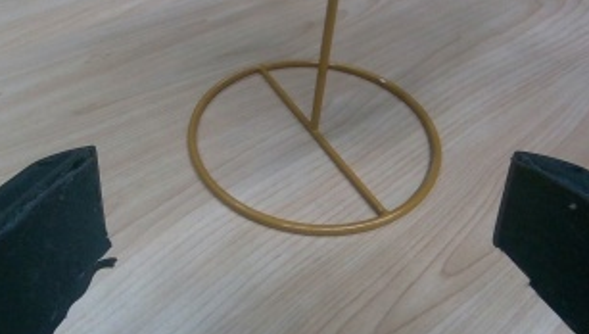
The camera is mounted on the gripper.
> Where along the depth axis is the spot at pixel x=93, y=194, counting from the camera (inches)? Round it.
Roughly 3 in.
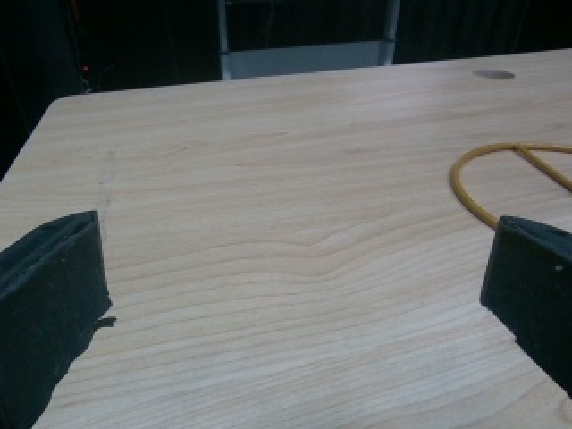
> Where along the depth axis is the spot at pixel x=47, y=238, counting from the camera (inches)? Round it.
Roughly 3 in.
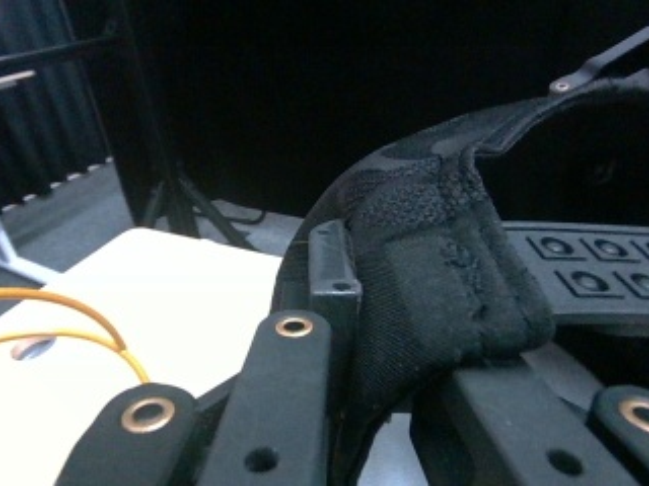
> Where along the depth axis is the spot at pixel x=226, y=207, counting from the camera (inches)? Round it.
Roughly 75 in.
